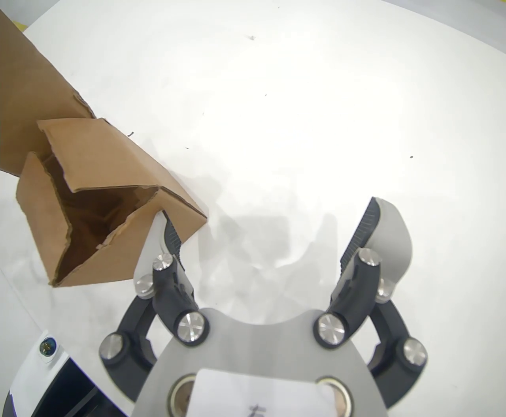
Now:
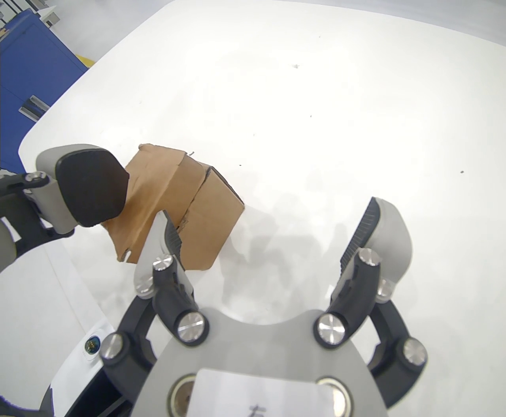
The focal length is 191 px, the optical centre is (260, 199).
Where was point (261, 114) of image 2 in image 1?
[214, 91]
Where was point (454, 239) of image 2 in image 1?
hidden
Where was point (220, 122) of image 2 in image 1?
[167, 98]
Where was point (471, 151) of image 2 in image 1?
[421, 138]
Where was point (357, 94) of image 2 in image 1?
[316, 73]
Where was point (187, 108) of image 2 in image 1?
[130, 80]
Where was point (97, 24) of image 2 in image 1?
out of view
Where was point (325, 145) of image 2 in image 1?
[281, 128]
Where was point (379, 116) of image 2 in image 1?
[336, 99]
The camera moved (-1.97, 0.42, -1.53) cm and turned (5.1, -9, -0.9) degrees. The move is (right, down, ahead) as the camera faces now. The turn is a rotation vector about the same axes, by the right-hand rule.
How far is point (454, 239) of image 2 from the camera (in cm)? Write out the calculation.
Same point in image 1: hidden, so can't triangulate
Depth by eye ≈ 16.6 cm
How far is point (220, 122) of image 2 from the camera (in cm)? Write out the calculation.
Same point in image 1: (167, 98)
Lens distortion: too large to triangulate
Depth by eye ≈ 27.4 cm
